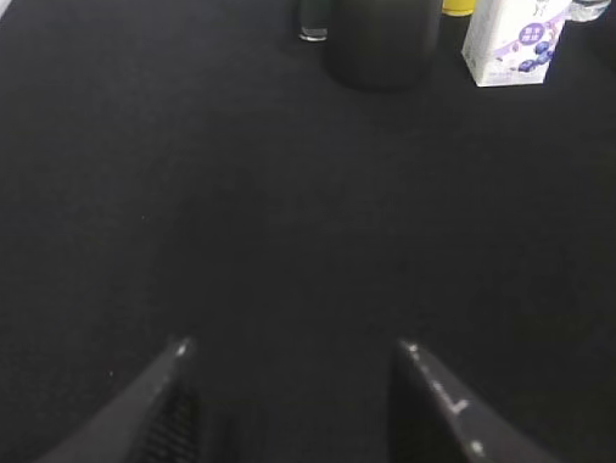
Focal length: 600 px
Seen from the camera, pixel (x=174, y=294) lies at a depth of 340 mm.
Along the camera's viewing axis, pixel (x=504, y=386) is 314 mm out.
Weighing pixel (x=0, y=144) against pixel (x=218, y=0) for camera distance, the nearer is pixel (x=0, y=144).
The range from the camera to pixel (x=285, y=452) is 285 mm.
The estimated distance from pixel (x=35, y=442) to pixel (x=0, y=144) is 229 mm.
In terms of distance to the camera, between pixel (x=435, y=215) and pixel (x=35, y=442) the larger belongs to pixel (x=435, y=215).
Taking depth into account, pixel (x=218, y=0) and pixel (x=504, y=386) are 426 mm apart.
